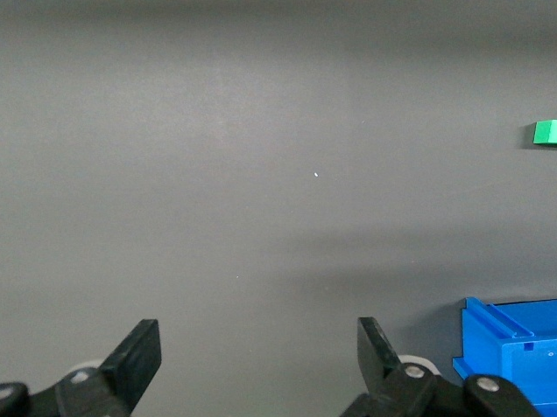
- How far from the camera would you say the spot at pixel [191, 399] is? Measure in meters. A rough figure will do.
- Roughly 0.64 meters.
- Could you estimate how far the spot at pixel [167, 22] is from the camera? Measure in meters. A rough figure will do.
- 0.54 meters, roughly.
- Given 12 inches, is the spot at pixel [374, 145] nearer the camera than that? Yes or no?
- No
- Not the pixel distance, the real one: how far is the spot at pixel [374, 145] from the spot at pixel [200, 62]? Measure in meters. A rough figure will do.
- About 0.31 meters apart.
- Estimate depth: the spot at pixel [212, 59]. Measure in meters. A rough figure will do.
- I'd say 0.55 meters.
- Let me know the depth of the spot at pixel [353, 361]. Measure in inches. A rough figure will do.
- About 25 inches from the camera.
